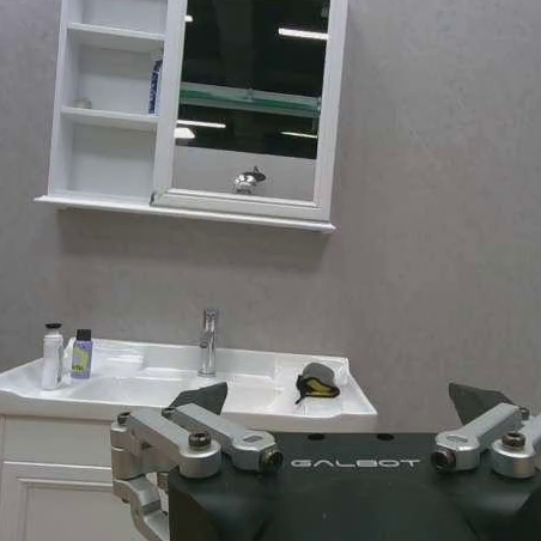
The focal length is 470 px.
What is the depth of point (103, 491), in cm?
92.2
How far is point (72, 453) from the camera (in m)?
0.91
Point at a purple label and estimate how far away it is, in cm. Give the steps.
Location: (80, 354)
Endpoints: (80, 379), (82, 342)
Apparent size = sqrt((82 - 80)^2 + (379 - 342)^2) = 37 px
True size: about 9.3 cm
Depth = focal length * true size / apparent size = 470 * 9.3 / 37 = 118.1 cm
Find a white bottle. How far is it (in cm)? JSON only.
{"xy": [53, 357], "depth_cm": 104.7}
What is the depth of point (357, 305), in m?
1.42
